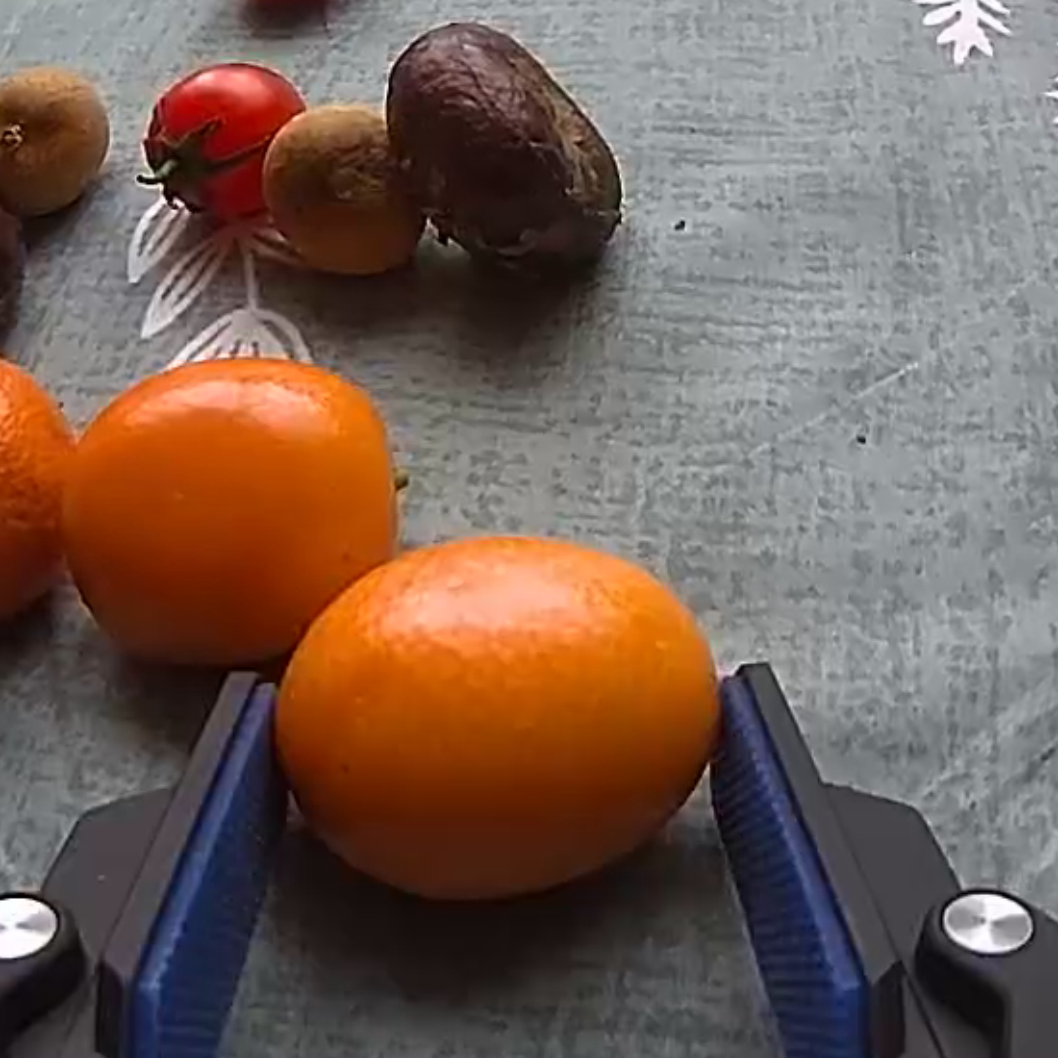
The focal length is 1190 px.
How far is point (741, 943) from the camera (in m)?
0.112
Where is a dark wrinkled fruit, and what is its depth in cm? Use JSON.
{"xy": [504, 166], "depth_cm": 16.1}
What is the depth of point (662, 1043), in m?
0.106
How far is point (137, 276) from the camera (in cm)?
19.4
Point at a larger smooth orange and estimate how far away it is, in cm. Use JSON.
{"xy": [493, 722], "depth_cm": 10.3}
